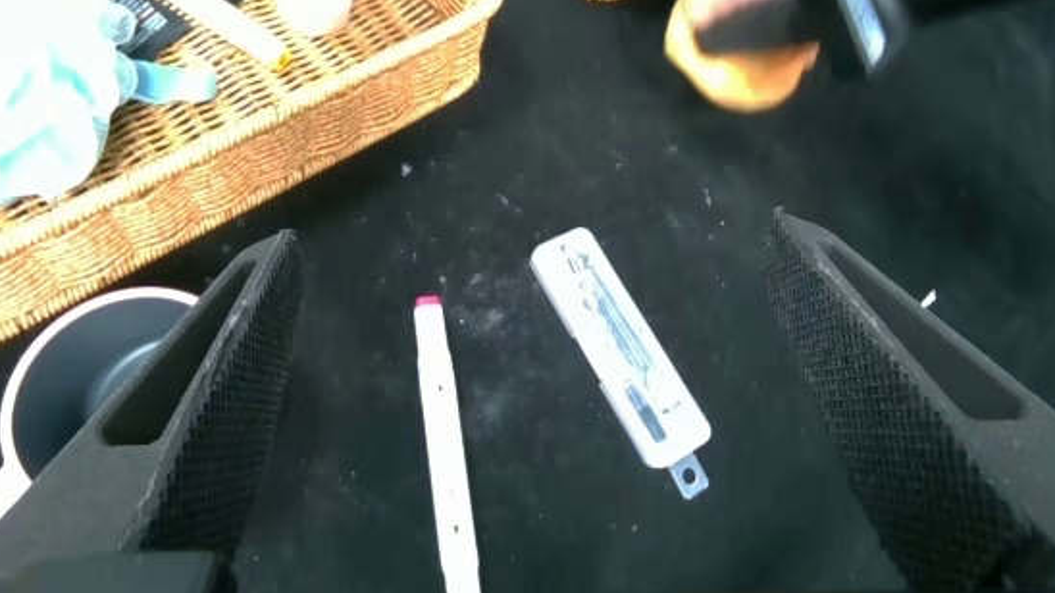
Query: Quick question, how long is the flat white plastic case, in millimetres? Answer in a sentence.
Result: My estimate is 145 mm.
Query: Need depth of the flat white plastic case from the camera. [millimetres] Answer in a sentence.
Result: It's about 311 mm away.
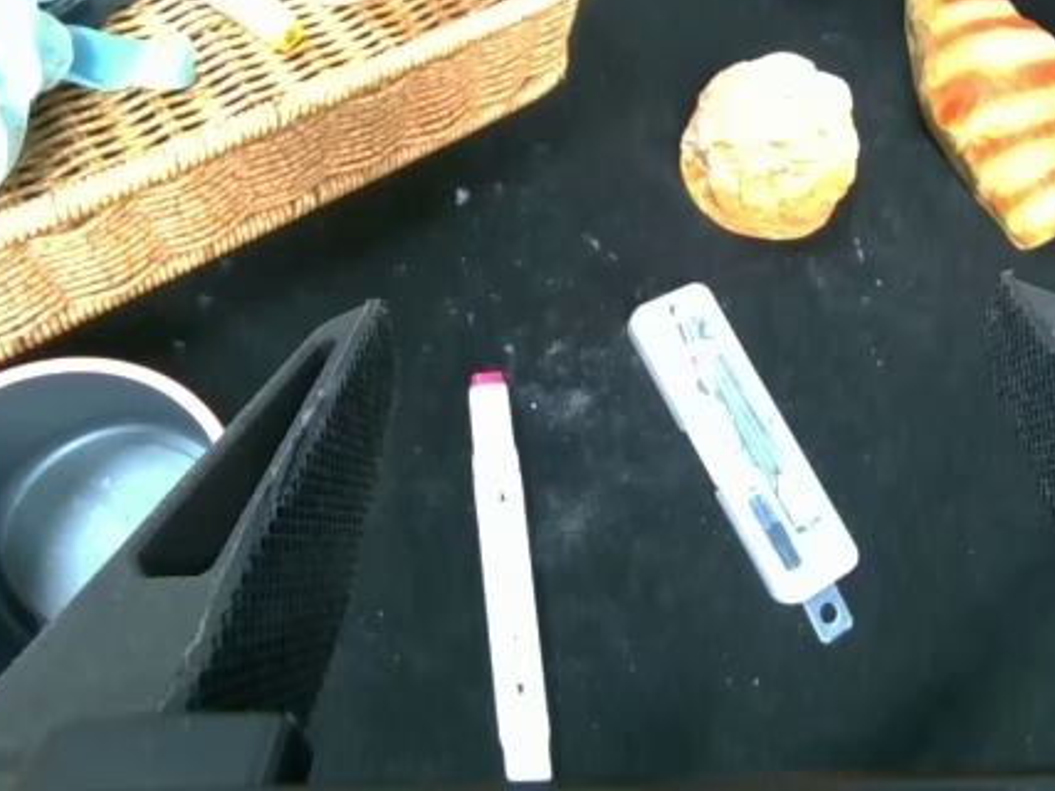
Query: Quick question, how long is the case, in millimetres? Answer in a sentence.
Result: My estimate is 146 mm.
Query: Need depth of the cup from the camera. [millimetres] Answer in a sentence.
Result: It's about 245 mm away.
